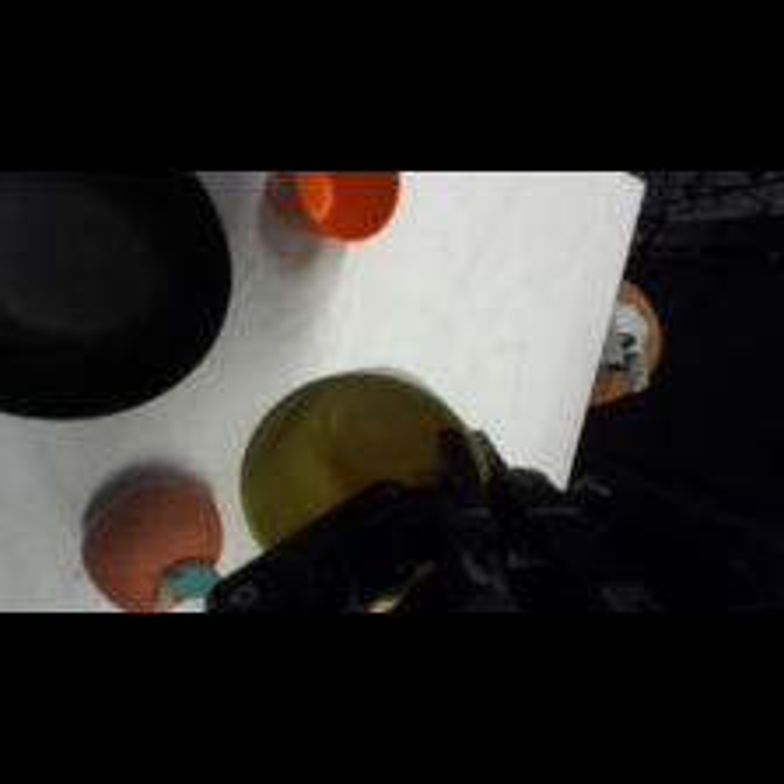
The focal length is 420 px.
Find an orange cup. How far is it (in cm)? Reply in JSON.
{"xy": [337, 204], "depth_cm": 34.8}
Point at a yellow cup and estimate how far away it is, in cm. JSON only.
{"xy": [285, 474], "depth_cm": 16.7}
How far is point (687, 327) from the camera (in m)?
1.72
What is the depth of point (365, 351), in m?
0.41
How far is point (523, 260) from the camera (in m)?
0.50
